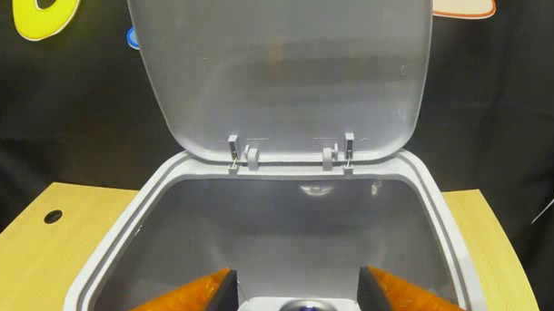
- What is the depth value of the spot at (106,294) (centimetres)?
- The spot at (106,294) sits about 12.9 centimetres away.
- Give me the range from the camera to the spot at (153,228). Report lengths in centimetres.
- Close to 20.0 centimetres.
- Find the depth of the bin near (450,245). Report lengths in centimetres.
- Roughly 12.9 centimetres from the viewpoint.
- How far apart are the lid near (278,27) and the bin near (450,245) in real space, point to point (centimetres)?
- Approximately 17.8 centimetres.
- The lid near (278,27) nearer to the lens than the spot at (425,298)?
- no
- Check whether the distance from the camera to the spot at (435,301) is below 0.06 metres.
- no
